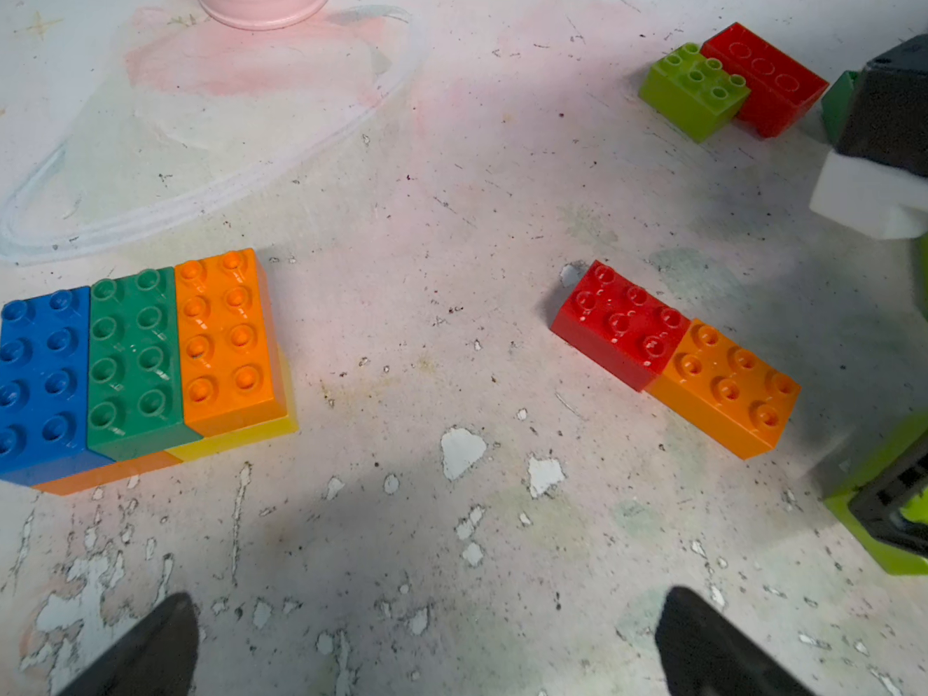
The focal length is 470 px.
To carry something from the stacked block at 134,360 over to the small lime brick at 696,90, which direction in the camera image does the arm travel, right or left? Return JSON. Answer: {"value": "right"}
Rotate this image 180 degrees: would the stacked block at 134,360 then appear lower than the small lime brick at 696,90? Return JSON. Answer: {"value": "no"}
If I drag the stacked block at 134,360 straight toward the small lime brick at 696,90, which way does it move in the image, left or right? Return JSON. Answer: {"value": "right"}
